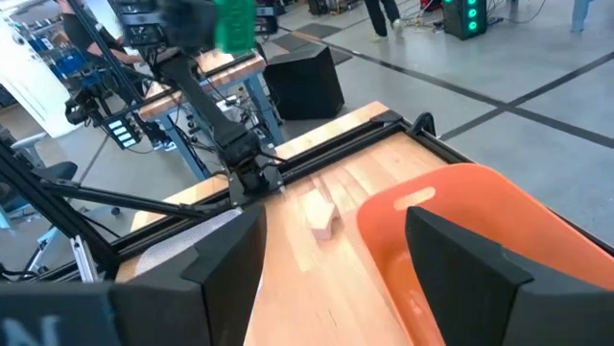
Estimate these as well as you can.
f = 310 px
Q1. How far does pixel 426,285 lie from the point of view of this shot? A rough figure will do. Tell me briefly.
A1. Measured from the camera, pixel 426,285 is 0.1 metres away.

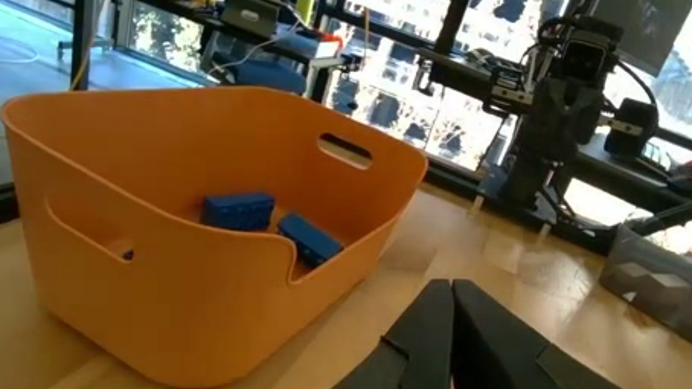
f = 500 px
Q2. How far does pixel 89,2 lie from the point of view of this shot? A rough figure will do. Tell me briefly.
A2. Measured from the camera, pixel 89,2 is 2.7 metres away.

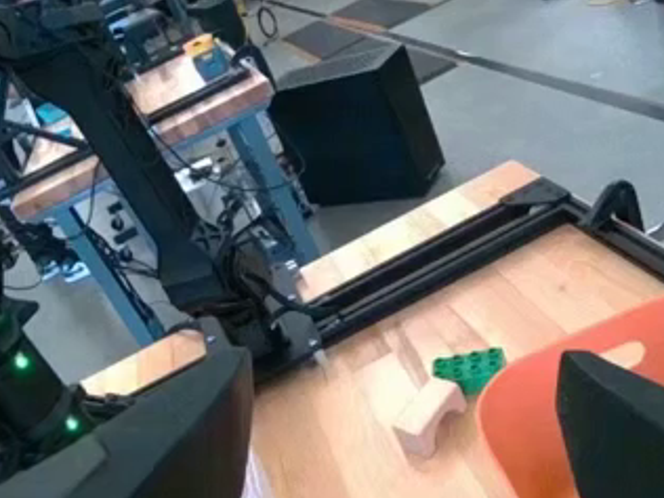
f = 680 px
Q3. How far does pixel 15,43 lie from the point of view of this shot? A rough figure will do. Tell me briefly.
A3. Measured from the camera, pixel 15,43 is 0.5 metres away.

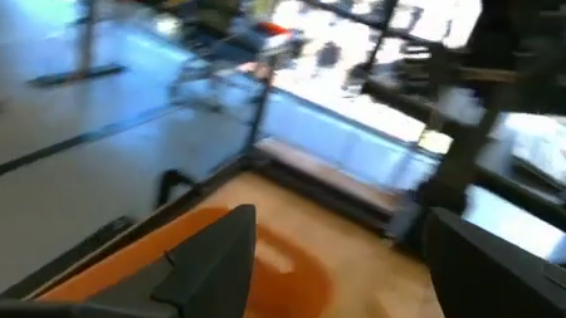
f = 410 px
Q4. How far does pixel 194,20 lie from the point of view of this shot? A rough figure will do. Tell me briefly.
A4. Measured from the camera, pixel 194,20 is 2.1 metres away.

